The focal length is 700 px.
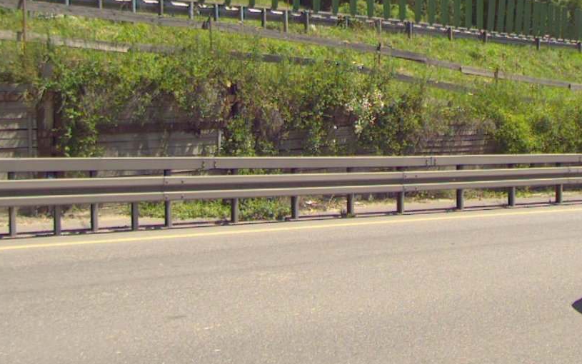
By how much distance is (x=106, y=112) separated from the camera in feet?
34.1

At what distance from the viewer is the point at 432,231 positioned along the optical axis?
9167 mm

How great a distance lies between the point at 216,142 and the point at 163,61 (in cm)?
155

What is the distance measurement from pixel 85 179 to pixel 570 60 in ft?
69.0

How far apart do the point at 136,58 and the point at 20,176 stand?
3.24 m

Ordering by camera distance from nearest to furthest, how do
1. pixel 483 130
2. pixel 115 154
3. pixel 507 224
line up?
pixel 115 154
pixel 507 224
pixel 483 130

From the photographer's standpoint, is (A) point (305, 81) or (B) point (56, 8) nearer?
(B) point (56, 8)

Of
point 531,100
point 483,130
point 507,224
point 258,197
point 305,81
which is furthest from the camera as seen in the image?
point 531,100

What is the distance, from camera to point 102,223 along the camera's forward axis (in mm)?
9370

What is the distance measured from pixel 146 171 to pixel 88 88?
6.08 feet

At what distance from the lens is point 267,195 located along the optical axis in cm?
1164

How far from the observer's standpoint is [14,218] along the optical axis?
31.4 feet

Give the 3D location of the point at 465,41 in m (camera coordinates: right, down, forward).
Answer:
(5.25, -4.06, 20.80)

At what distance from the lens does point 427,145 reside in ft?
46.4

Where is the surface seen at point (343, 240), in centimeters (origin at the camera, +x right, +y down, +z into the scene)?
(63, 68, 861)

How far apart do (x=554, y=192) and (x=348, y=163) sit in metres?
5.04

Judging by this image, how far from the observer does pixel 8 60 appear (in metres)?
9.99

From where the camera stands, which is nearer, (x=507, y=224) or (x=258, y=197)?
(x=507, y=224)

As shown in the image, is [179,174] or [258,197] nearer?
[179,174]

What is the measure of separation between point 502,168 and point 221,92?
5.14 meters

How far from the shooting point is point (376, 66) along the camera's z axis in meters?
13.7

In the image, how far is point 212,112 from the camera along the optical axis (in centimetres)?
1143

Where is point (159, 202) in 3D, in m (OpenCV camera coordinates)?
(-2.05, 0.30, 11.07)
